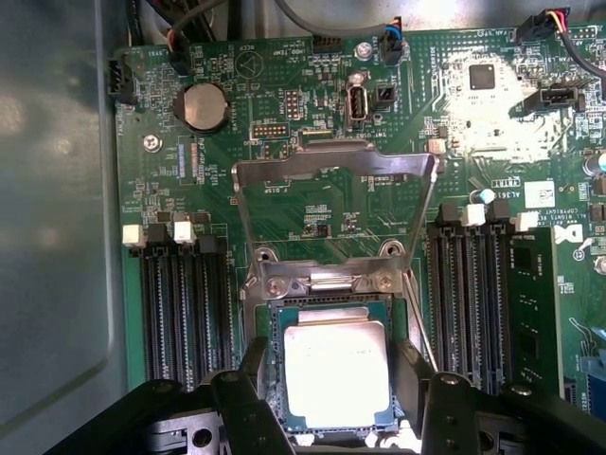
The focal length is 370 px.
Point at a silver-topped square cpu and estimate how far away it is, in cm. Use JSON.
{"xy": [336, 364], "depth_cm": 15.5}
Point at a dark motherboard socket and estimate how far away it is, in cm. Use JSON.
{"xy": [275, 321], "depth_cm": 15.9}
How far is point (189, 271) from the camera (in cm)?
16.0
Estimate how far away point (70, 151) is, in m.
0.136
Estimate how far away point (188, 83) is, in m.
0.165
